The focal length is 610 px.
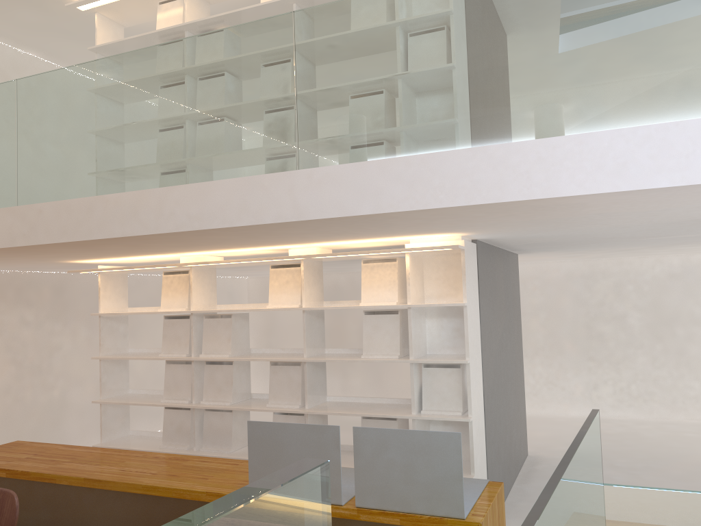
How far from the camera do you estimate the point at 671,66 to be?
218cm

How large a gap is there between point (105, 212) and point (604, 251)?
172 inches

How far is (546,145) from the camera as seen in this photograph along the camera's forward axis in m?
2.23

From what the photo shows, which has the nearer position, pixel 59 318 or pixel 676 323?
pixel 59 318

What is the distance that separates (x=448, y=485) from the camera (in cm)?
238

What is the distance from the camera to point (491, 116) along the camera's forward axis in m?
2.42

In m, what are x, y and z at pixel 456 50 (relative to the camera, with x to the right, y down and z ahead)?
(0.43, -0.87, 2.49)

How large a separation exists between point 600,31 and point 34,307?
5.29m

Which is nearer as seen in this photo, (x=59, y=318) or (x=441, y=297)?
(x=441, y=297)

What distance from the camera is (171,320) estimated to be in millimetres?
4474

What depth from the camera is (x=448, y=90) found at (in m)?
2.50

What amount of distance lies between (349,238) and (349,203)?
948 mm

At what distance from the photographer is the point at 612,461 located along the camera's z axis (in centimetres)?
521

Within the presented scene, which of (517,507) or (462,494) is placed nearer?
(462,494)

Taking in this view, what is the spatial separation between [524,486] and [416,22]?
3.57 m

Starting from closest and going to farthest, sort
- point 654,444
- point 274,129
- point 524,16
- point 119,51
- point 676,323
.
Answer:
point 524,16 < point 274,129 < point 119,51 < point 654,444 < point 676,323

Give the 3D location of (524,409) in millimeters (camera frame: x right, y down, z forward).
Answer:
(1568, 1316, 5465)

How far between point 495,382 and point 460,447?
76.9 inches

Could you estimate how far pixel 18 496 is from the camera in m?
3.32

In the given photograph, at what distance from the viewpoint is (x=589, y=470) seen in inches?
74.7

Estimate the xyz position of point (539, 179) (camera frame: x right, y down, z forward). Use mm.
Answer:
(697, -306, 2235)

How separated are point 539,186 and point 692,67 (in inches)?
26.2

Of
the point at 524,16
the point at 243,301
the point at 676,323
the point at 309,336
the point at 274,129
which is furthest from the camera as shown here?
the point at 243,301
